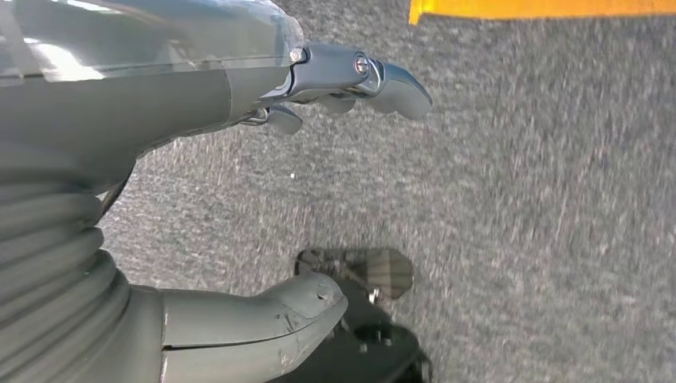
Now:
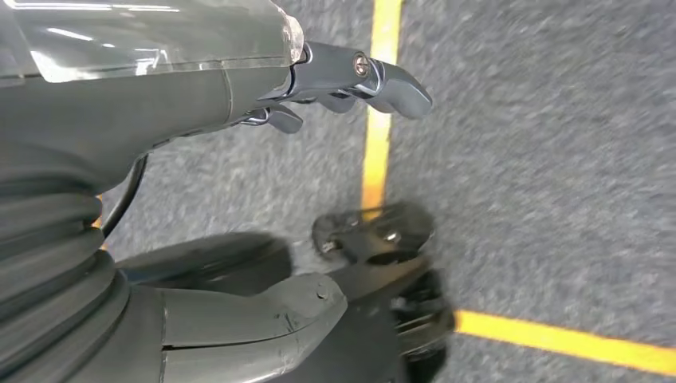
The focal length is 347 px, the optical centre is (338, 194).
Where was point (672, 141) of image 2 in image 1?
out of view
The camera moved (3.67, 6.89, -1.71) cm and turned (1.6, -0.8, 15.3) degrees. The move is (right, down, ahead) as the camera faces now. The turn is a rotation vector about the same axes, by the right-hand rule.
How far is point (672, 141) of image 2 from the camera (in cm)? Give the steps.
In image 1: out of view, so can't triangulate
Depth ≈ 19.5 cm
